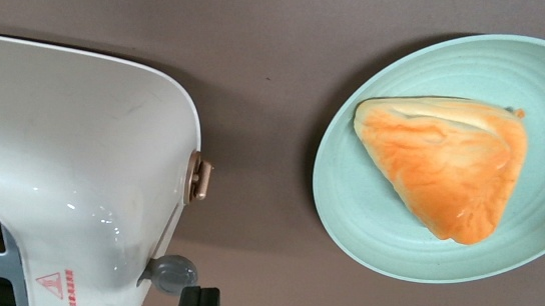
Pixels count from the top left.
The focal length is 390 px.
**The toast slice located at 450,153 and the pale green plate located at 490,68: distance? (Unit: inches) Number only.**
2.6

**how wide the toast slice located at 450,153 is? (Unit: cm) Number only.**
10.5

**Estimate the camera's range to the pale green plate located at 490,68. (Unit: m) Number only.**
0.252

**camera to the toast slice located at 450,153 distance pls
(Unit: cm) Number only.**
24.6

